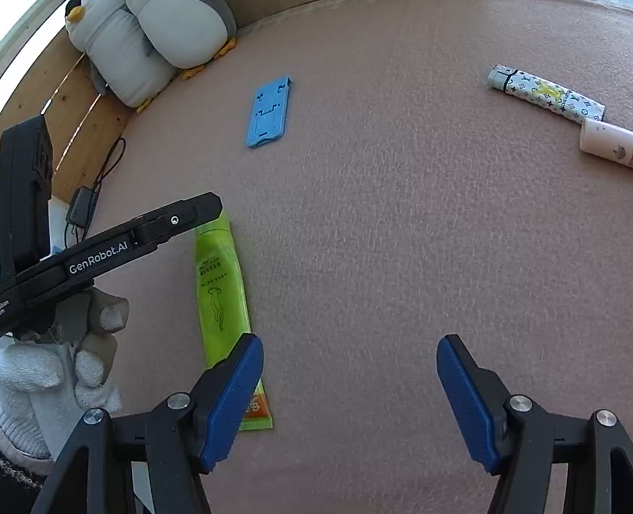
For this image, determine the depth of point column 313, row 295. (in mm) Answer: 187 millimetres.
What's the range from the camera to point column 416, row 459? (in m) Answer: Estimated at 0.127 metres.
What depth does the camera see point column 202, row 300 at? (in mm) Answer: It's roughly 213 millimetres from the lens.
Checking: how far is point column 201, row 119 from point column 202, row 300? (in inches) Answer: It comes to 9.4 inches.
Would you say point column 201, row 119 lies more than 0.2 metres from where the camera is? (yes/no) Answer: Yes.
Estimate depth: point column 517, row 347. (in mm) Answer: Roughly 123 millimetres.
